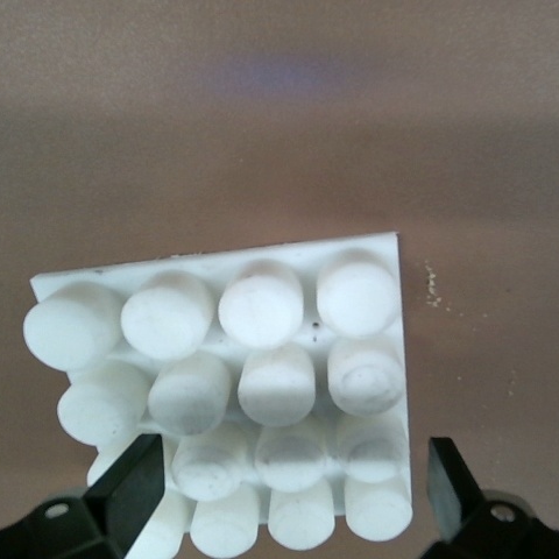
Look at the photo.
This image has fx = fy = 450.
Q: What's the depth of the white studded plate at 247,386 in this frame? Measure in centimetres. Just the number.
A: 16.0
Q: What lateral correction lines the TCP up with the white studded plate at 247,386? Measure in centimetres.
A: 1.9 to the left
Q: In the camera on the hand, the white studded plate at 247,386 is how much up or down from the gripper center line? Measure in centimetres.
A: 2.3 up
